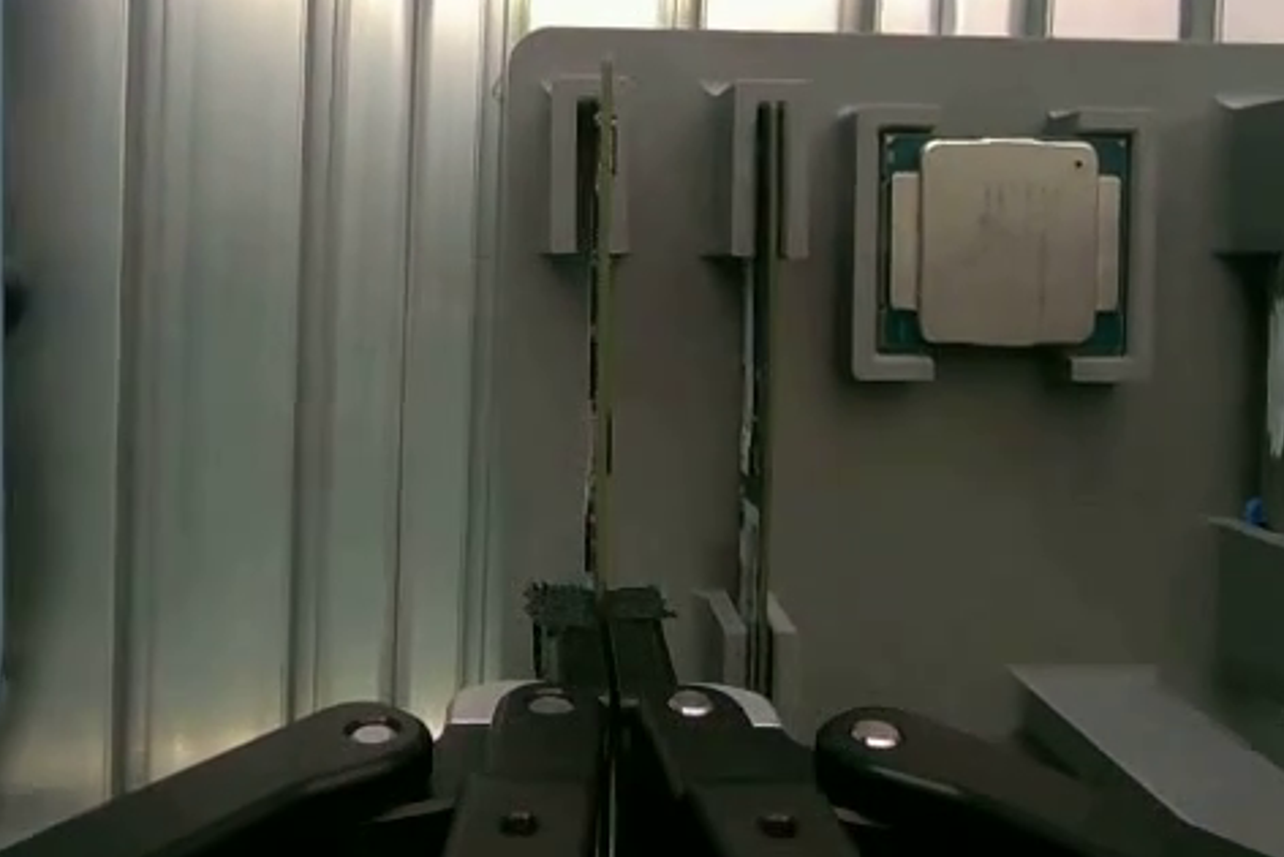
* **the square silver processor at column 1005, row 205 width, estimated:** 3.8cm
